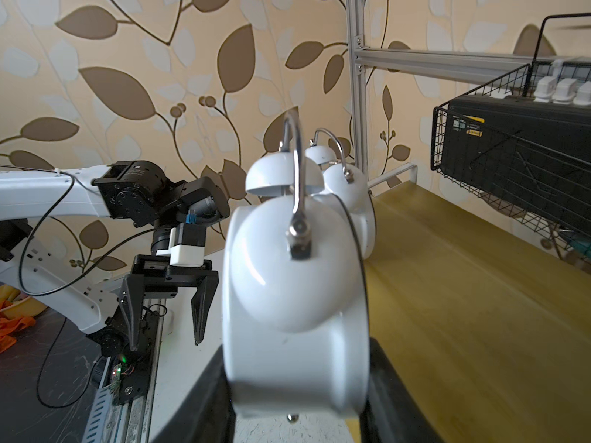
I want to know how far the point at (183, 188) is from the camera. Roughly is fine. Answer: 40 centimeters
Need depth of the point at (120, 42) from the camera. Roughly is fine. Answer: 56 centimeters
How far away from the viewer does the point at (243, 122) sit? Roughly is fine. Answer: 73 centimeters
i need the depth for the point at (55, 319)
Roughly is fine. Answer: 75 centimeters
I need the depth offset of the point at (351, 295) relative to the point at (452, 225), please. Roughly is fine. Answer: -18 centimeters
